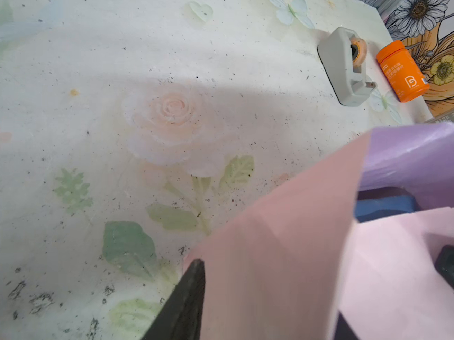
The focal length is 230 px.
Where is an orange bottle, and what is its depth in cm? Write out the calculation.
Location: (399, 67)
Opposite edges: (386, 45), (416, 96)
Apparent span = sqrt((416 - 386)**2 + (96 - 45)**2) = 59 px
Physical span ~ 11.2 cm
Distance = focal length * physical span / apparent span = 230 * 11.2 / 59 = 43.7 cm
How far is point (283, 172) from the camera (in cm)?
27.9
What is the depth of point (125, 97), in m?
0.229
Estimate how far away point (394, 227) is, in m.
0.143
